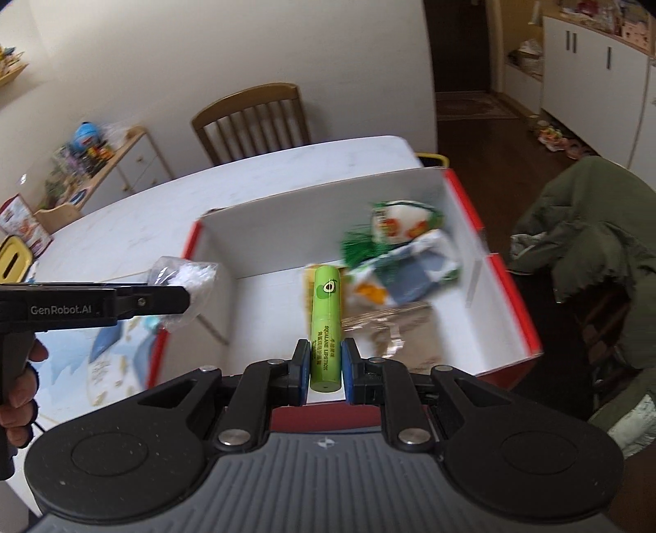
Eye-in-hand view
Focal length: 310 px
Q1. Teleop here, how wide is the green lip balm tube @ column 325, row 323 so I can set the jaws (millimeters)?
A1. roughly 14 millimeters

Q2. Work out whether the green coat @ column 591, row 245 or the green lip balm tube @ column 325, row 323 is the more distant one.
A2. the green coat

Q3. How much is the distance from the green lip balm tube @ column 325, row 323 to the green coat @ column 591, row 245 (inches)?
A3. roughly 22.8 inches

